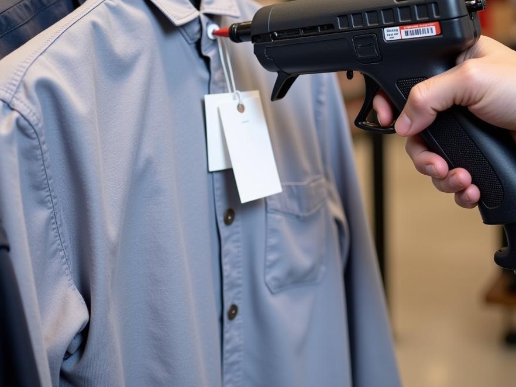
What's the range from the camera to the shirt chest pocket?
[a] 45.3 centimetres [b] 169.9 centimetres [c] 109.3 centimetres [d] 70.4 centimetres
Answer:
[c]
